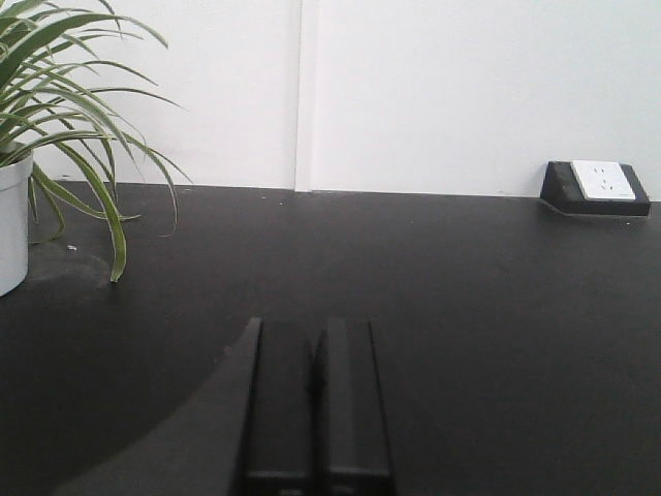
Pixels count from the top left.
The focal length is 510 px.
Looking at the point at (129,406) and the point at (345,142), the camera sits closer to the point at (129,406).
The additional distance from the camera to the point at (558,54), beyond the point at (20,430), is 51.0 cm.
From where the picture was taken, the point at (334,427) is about 8.1 cm away.
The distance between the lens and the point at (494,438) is 35.6 cm.
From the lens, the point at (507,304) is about 53.9 cm away.
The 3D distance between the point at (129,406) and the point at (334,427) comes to 33.2 cm.
